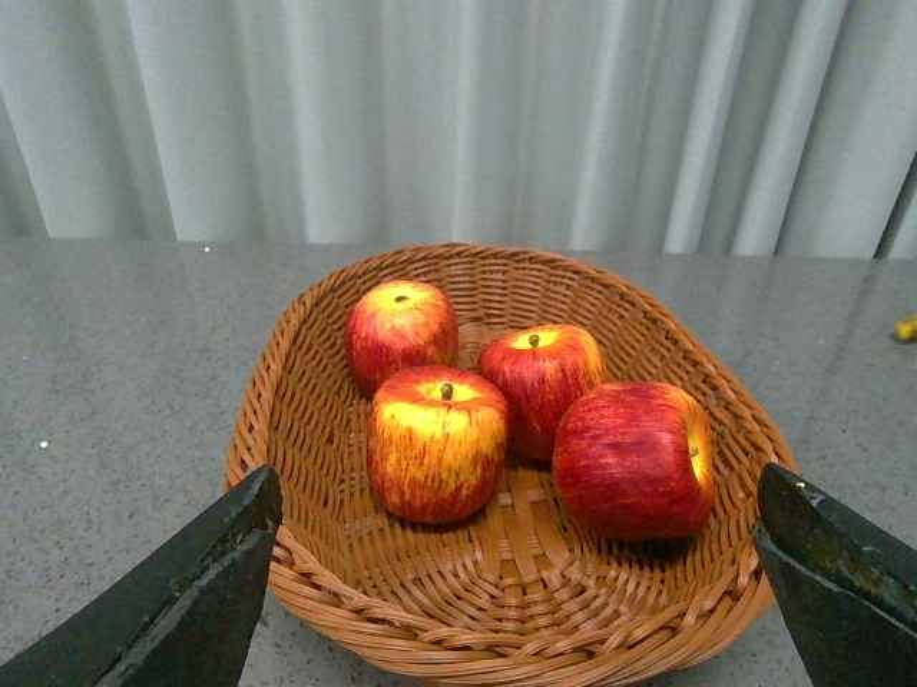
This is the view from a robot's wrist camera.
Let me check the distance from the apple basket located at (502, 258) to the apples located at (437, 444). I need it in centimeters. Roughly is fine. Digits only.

24

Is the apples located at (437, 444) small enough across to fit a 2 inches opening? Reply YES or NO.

NO

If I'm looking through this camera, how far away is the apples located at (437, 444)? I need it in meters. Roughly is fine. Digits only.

0.24

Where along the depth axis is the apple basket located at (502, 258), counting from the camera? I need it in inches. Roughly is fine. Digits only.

18

